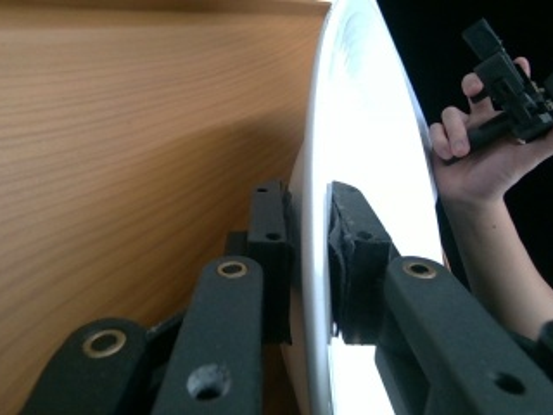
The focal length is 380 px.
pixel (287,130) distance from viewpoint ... 0.195 m
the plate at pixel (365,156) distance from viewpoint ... 0.211 m
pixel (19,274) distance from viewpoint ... 0.080 m
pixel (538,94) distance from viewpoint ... 0.383 m
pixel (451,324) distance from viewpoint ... 0.059 m
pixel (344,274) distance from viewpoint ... 0.081 m
